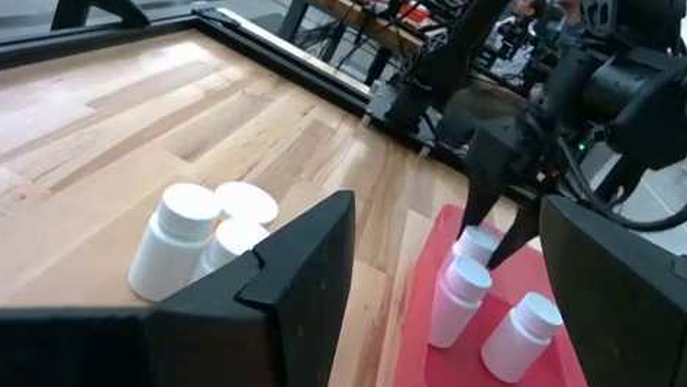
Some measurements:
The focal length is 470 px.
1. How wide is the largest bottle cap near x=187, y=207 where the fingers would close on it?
1.3 in
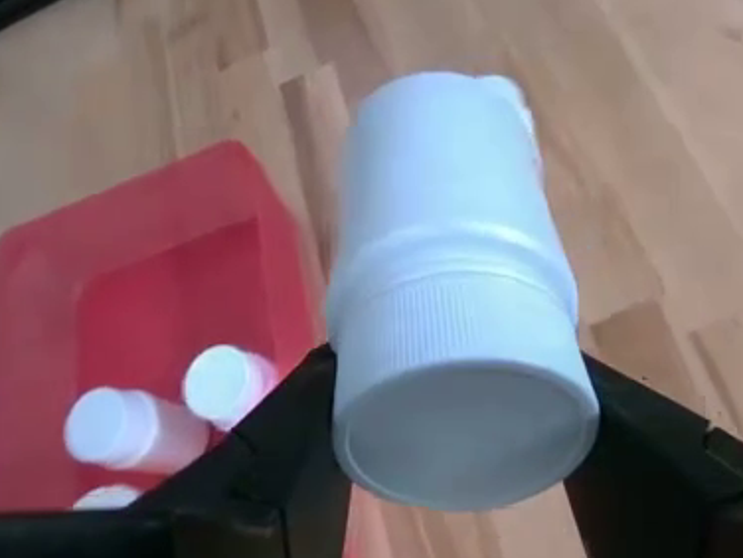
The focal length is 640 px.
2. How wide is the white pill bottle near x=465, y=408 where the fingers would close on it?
1.5 in
